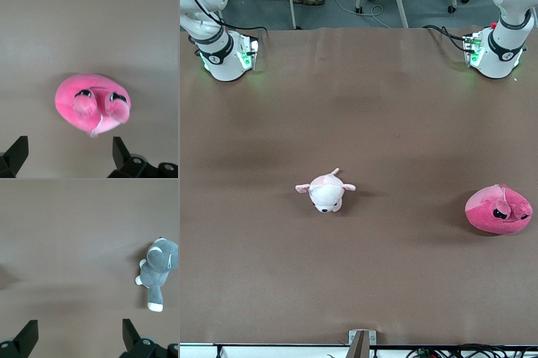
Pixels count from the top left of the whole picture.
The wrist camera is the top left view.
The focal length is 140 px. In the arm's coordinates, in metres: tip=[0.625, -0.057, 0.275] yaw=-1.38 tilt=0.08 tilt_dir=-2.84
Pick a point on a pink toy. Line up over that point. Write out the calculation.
Pink toy: at (91, 103)
Where the gripper would land: (74, 107)
Error right in the picture ≈ 0.034 m
Error up in the picture ≈ 0.021 m
Picture right, in the arm's axes = (cos(yaw), sin(yaw)) = (cos(-1.38), sin(-1.38)) = (0.190, -0.982)
Picture up, in the arm's axes = (-sin(yaw), cos(yaw)) = (0.982, 0.190)
Move = error right × picture right + error up × picture up = 0.034 × (0.190, -0.982) + 0.021 × (0.982, 0.190) = (0.027, -0.029) m
New position = tip + move = (0.625, -0.057) + (0.027, -0.029) = (0.652, -0.086) m
Length of the move = √(0.027² + (-0.029)²) = 0.040 m
Lined up to begin with (within 0.02 m)? 0.040 ≥ 0.02, so no
